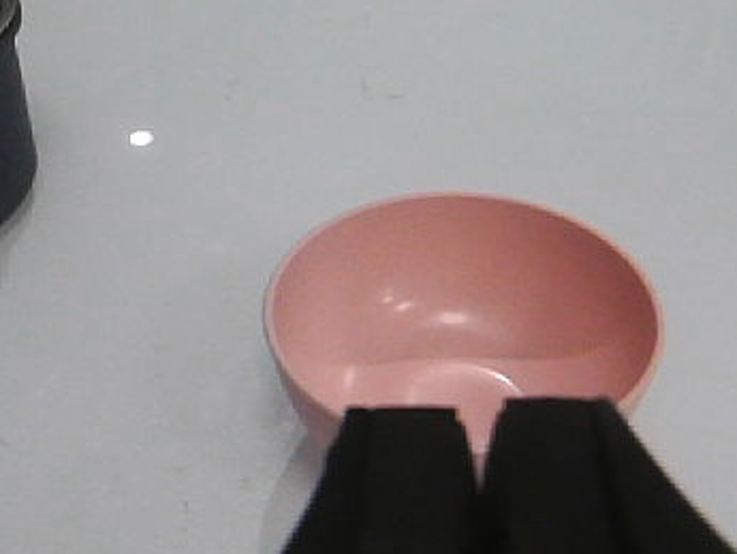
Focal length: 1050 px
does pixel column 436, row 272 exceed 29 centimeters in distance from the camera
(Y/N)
Y
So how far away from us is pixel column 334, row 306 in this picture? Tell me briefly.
Roughly 40.6 centimeters from the viewpoint.
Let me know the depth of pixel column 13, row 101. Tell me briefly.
46.9 centimeters.
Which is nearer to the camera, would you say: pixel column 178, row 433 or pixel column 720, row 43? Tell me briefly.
pixel column 178, row 433
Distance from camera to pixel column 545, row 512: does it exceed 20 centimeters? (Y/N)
N
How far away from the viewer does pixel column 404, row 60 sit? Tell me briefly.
Pixel column 404, row 60 sits about 62.0 centimeters away.
